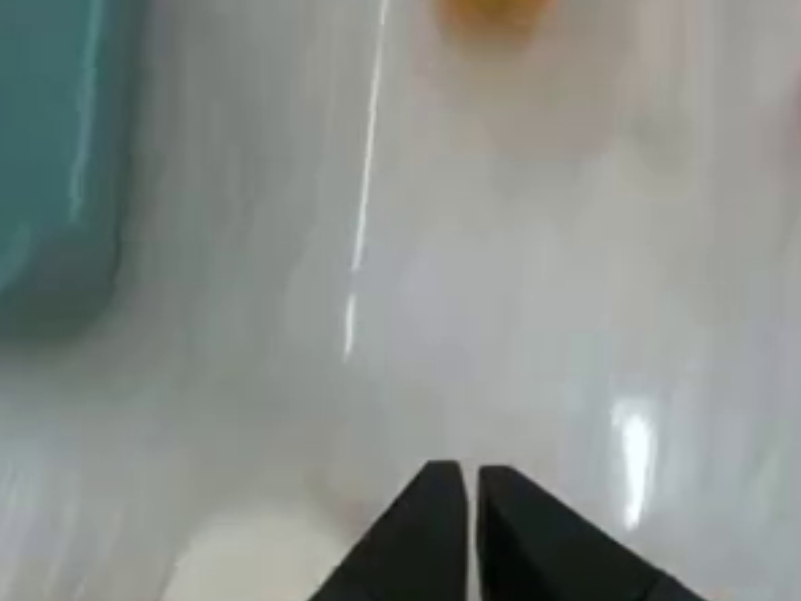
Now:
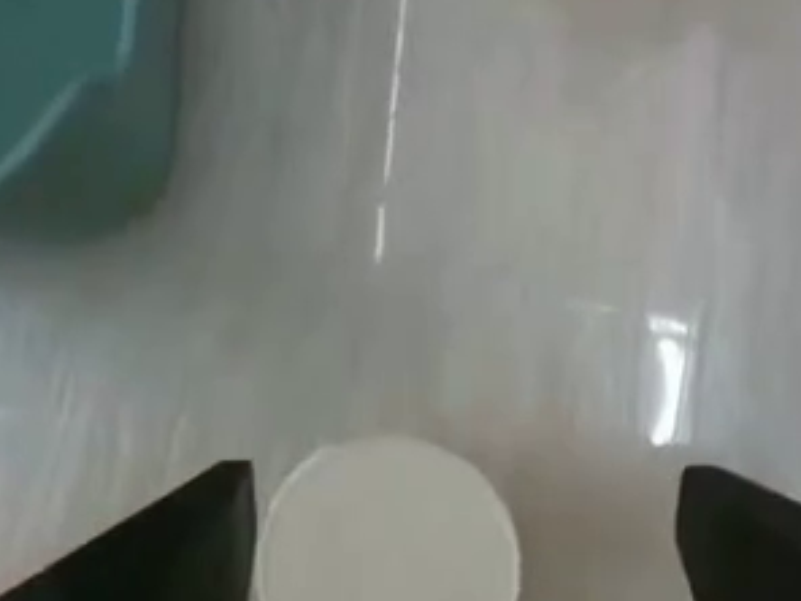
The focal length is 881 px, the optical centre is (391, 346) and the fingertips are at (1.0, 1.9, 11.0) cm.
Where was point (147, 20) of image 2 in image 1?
[94, 182]
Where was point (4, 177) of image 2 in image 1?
out of view
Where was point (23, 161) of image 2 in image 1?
out of view
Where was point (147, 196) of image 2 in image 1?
[95, 311]
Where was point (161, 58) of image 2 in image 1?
[111, 202]
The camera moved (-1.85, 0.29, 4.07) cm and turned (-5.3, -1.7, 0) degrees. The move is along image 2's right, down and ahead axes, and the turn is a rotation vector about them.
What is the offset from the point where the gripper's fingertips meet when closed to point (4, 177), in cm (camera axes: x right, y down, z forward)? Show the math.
In image 1: out of view, so can't triangulate
Depth ≈ 14.9 cm
Right of the camera = (x - centre x) * depth / focal length = (4 - 391) * 14.9 / 881 = -6.5 cm
Down from the camera = (y - centre y) * depth / focal length = (177 - 346) * 14.9 / 881 = -2.9 cm
From the fingertips = (right, down, depth) - fingertips = (-6.5, -2.9, 14.9) - (1.0, 1.9, 11.0) = (-7.5, -4.8, 3.9) cm
Between the fingers? no
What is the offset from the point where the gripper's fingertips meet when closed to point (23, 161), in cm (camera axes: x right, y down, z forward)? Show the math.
In image 1: out of view, so can't triangulate
Depth ≈ 14.9 cm
Right of the camera = (x - centre x) * depth / focal length = (23 - 391) * 14.9 / 881 = -6.2 cm
Down from the camera = (y - centre y) * depth / focal length = (161 - 346) * 14.9 / 881 = -3.1 cm
From the fingertips = (right, down, depth) - fingertips = (-6.2, -3.1, 14.9) - (1.0, 1.9, 11.0) = (-7.2, -5.0, 3.9) cm
Between the fingers? no
